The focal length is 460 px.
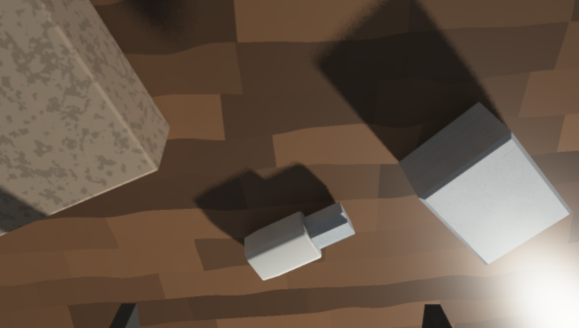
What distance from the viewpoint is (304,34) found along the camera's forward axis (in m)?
0.14

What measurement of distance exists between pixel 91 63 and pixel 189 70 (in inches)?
1.33

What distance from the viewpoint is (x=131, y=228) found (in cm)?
17.3

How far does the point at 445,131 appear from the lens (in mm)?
159

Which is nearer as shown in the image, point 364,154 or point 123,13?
point 123,13

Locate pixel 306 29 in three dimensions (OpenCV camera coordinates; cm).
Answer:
(0.5, -4.1, 13.9)

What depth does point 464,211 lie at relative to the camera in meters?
0.15

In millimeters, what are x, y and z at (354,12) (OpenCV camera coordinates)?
(19, -46, 138)

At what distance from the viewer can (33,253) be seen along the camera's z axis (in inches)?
6.88

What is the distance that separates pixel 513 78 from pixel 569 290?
119mm

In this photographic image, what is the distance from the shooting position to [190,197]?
0.550 feet

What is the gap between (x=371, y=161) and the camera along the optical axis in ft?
0.55

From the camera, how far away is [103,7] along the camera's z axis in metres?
0.13

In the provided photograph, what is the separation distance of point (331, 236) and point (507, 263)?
8.8 cm

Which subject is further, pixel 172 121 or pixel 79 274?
pixel 79 274

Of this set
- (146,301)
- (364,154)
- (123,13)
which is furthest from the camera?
(146,301)

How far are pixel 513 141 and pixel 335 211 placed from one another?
62 millimetres
